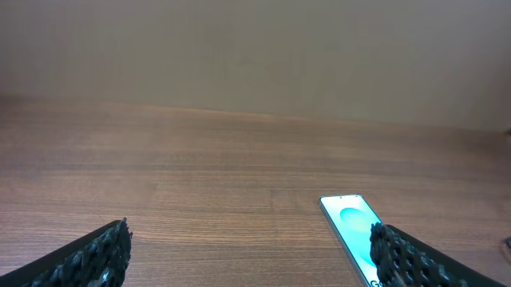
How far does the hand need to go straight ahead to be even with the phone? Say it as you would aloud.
twenty centimetres
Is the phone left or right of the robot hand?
right
